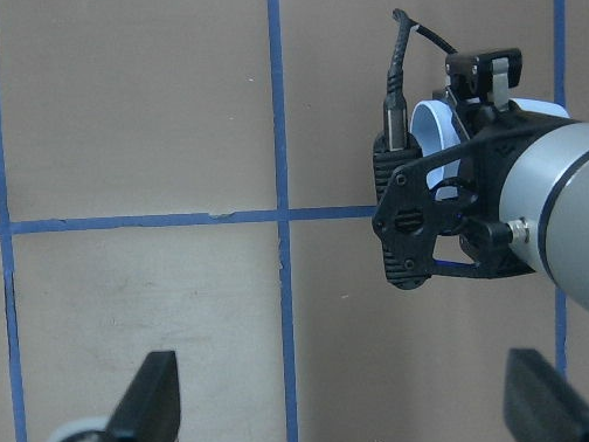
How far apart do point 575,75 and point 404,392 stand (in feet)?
1.01

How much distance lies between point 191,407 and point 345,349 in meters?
0.15

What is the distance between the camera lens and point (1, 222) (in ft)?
1.55

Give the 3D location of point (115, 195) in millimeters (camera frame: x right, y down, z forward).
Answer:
(-154, -21, 471)

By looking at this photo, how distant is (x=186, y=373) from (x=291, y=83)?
26.7cm

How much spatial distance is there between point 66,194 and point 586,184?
408 mm

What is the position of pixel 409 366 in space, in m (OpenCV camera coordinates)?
(0.101, 0.128, 0.478)

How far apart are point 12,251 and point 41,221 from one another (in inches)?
1.46

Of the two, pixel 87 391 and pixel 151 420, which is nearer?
pixel 151 420

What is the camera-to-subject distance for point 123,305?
47.7 cm

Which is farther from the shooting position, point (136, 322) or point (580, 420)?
point (136, 322)

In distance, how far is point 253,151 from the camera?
0.47 meters

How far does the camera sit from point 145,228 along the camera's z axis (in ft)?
1.55

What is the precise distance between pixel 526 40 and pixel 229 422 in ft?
1.37

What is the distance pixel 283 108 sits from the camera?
466 millimetres

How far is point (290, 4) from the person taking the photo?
1.512 feet

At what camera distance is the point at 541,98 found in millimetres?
463

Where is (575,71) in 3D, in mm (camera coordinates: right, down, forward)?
(238, -126, 461)

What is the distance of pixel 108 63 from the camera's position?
465mm

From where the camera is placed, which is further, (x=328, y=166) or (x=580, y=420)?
(x=328, y=166)

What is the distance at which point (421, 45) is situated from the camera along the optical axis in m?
0.46
